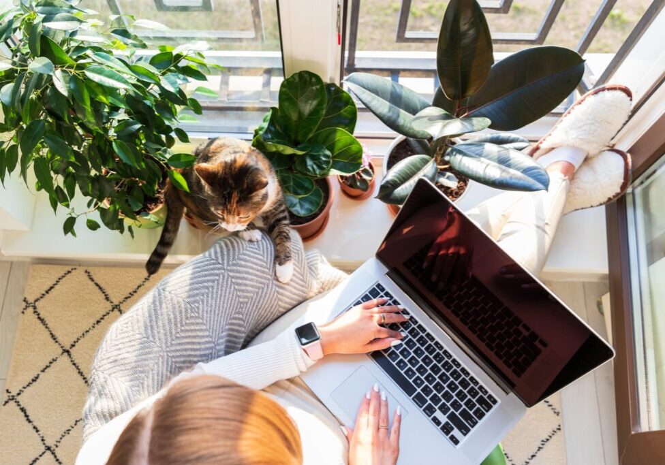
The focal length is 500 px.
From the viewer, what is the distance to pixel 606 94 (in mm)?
1365

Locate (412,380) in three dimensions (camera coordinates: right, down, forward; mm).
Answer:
(172, 319, 1066)

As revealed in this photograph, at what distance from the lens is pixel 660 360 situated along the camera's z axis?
53.7 inches

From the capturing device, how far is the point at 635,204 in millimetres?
1487

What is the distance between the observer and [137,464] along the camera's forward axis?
0.66 meters

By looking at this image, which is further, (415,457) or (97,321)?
(97,321)

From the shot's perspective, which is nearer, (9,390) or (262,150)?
(262,150)

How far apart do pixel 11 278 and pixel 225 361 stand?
43.3 inches

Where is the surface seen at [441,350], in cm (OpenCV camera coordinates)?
(24, 26, 109)

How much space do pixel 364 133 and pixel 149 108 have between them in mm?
773

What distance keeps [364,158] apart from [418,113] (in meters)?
0.43

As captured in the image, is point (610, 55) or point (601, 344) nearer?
point (601, 344)

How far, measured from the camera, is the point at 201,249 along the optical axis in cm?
155

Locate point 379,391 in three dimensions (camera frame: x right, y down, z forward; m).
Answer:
(0.10, 0.34, 1.05)

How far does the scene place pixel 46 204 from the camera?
1.59 meters

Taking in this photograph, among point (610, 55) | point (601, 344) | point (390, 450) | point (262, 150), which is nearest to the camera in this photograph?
point (601, 344)

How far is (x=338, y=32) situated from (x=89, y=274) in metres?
1.14

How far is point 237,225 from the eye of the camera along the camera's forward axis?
1.16m

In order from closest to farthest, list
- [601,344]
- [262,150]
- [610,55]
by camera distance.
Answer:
[601,344] < [262,150] < [610,55]

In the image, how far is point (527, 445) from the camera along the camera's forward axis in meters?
1.50

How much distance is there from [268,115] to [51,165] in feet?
1.63

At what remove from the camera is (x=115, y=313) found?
1647 mm

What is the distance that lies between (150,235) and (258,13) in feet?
2.41
